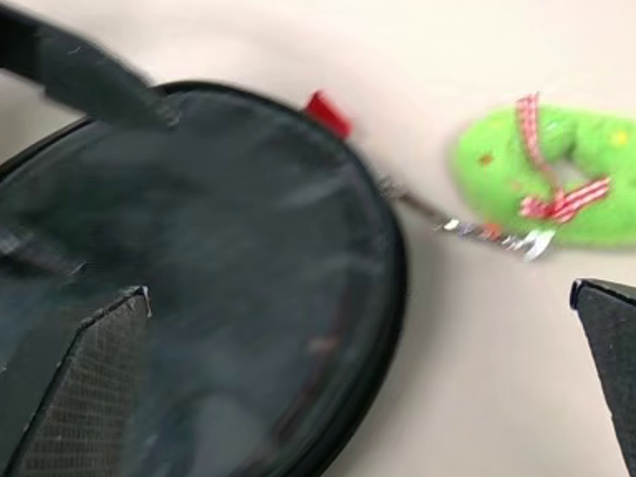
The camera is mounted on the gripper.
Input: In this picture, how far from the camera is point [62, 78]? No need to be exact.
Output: 21 cm
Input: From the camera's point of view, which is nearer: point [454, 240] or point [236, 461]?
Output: Point [236, 461]
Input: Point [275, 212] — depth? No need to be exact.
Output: 23 cm
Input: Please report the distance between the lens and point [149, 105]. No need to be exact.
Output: 20 cm
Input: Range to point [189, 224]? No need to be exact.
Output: 23 cm
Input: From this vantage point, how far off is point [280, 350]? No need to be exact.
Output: 20 cm
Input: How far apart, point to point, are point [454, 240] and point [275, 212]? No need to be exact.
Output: 6 cm
